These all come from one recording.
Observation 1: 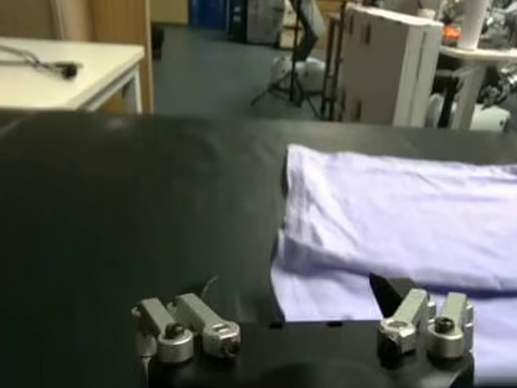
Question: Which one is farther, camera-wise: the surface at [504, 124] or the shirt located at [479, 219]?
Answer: The surface at [504, 124]

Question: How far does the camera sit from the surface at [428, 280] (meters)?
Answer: 0.289m

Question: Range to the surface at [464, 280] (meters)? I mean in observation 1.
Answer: 0.287m

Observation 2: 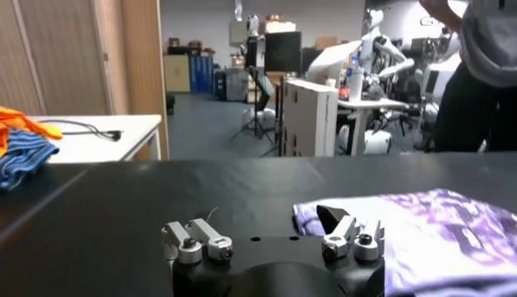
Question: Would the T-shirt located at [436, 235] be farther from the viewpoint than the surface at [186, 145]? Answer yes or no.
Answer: No

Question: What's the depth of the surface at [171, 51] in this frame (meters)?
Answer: 6.922m

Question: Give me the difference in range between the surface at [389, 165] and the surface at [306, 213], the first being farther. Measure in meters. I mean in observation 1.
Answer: 0.109m

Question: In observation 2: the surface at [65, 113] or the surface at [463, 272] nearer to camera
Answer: The surface at [463, 272]

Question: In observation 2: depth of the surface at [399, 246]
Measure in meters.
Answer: 0.321m

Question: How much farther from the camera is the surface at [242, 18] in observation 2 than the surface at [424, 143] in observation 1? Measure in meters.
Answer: 6.105m

